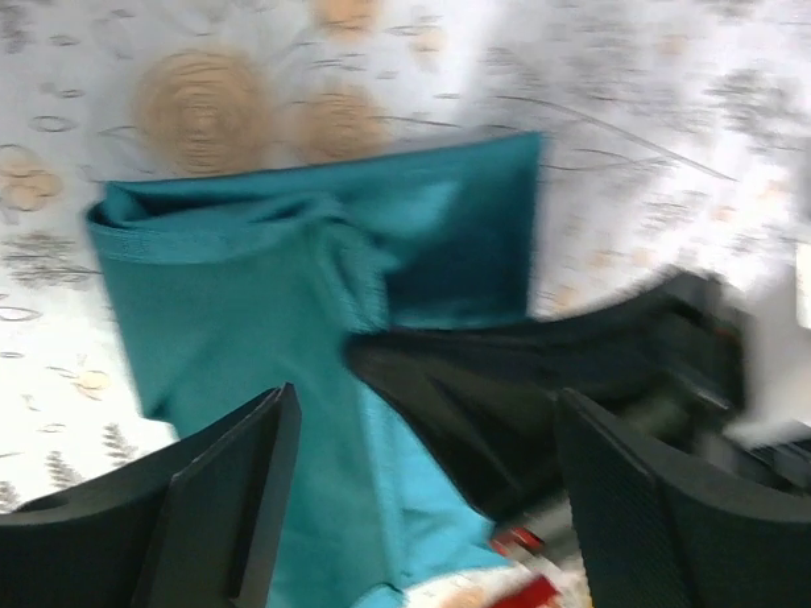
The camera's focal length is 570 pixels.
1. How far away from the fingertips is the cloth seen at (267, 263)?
Looks like 7.2 centimeters.
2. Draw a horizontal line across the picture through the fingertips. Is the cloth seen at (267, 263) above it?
Yes.
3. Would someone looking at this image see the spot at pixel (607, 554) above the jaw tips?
No.
